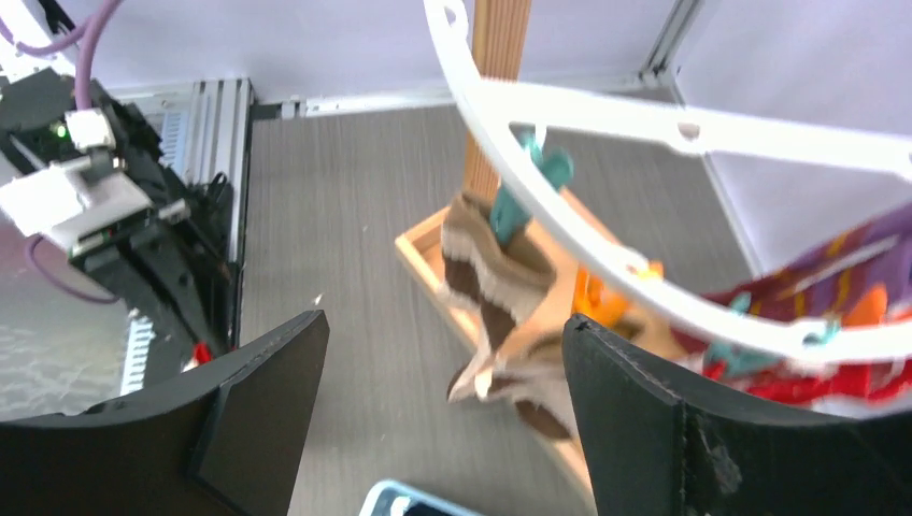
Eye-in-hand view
Quick one: depth of the wooden post? Use cm.
35.7 centimetres.
What's the sideways correction so the jaws line up with the wooden post? Use cm.
3.4 centimetres to the right.
